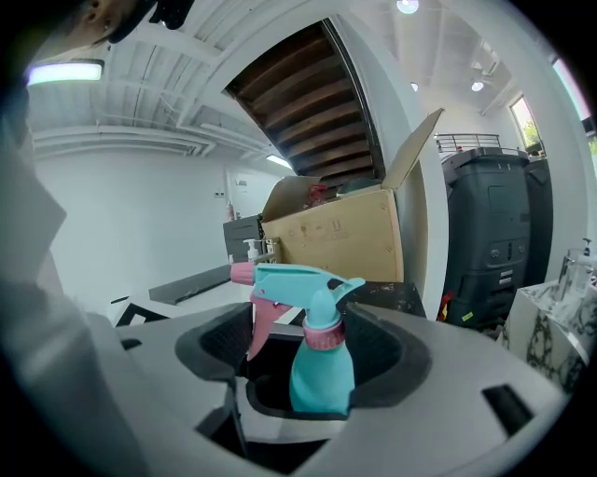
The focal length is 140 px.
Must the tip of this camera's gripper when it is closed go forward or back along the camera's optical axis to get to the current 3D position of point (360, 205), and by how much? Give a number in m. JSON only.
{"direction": "forward", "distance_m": 0.260}

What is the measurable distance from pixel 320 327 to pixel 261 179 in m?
3.594

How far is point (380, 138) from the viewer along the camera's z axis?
146.8cm

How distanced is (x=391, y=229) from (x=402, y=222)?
3.263 ft

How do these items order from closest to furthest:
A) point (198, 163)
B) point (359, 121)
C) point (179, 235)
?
point (359, 121) < point (179, 235) < point (198, 163)

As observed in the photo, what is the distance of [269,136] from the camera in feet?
5.469

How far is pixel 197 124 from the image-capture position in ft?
4.749

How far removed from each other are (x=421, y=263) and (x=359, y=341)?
2.428 feet

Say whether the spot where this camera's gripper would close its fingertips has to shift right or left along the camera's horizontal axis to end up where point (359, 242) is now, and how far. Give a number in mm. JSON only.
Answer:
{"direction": "right", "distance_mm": 191}

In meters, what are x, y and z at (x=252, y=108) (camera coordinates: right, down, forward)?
(-0.567, -1.591, 1.343)

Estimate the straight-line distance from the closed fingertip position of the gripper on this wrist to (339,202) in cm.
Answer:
35.0

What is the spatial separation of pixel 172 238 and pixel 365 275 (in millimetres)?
2480

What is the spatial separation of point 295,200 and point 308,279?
699mm

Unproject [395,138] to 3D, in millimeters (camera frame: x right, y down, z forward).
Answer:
(647, -652, 709)

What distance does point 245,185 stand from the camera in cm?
287.8

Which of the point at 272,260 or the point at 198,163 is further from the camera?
the point at 198,163

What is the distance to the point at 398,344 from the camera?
4.2cm

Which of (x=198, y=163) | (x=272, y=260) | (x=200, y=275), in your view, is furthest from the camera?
(x=198, y=163)

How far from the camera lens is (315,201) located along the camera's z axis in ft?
2.946

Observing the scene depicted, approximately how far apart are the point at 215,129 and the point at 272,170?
2072mm

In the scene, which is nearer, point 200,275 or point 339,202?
point 339,202

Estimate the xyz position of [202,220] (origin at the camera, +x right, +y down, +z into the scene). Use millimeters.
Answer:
(-1624, -280, 2136)

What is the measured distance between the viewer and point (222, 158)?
7.884ft

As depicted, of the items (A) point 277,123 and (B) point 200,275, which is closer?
(B) point 200,275

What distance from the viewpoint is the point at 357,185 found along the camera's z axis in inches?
45.01

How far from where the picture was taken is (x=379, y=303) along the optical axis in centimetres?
30.5

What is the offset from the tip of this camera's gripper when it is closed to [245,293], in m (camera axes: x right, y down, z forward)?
(-0.188, 0.161, 0.380)
